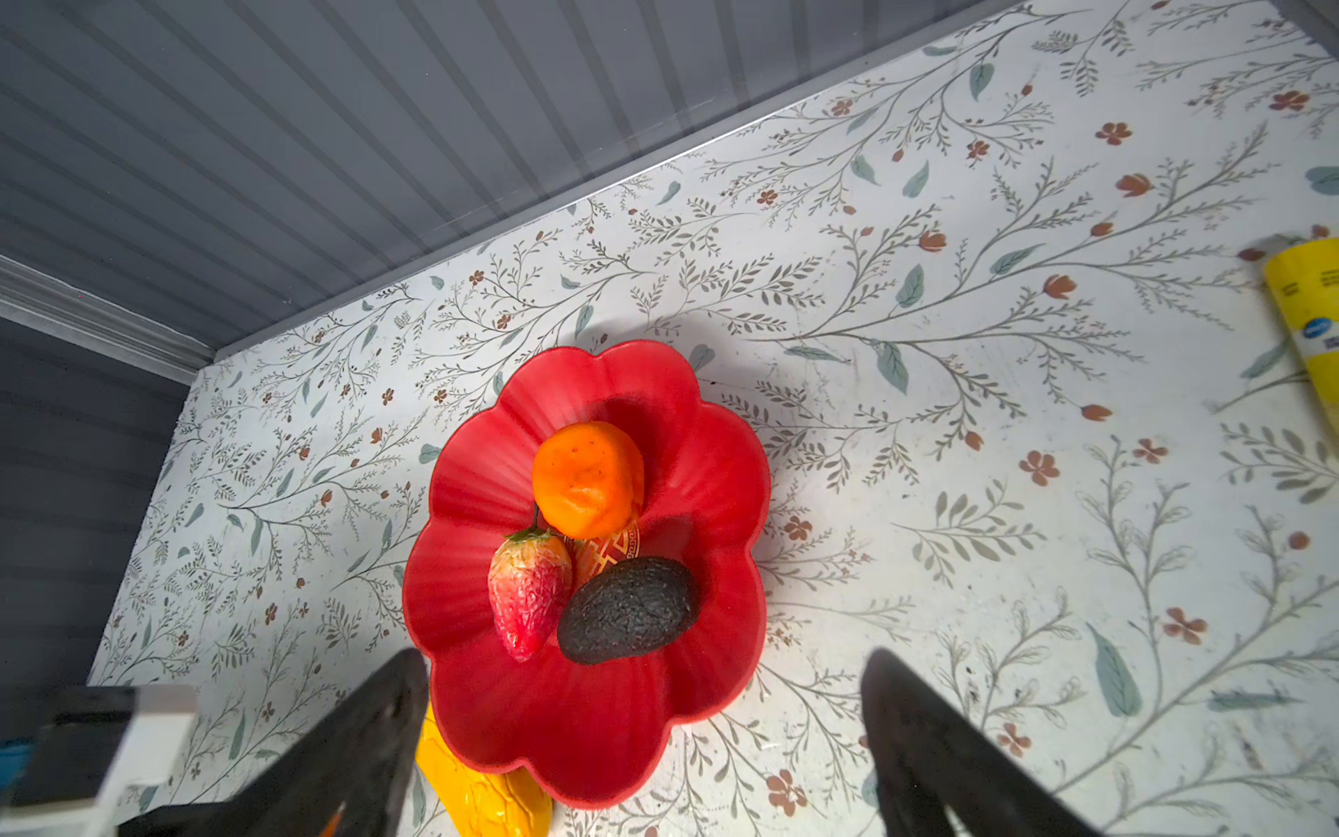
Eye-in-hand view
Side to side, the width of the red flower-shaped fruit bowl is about 24.5 cm.
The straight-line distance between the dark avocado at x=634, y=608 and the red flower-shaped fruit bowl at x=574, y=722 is 7.5 cm.
